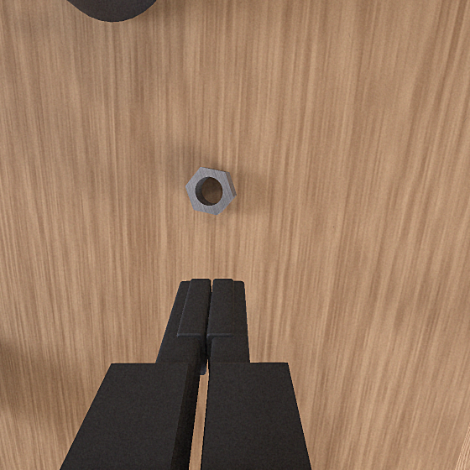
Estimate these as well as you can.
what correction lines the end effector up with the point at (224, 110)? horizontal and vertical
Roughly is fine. 1 cm right; 9 cm up
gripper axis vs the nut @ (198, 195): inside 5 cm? yes
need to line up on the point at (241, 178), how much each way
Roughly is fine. 2 cm right; 5 cm up
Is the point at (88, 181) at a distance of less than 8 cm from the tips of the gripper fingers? no
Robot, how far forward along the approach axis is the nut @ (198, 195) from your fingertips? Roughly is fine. around 5 cm
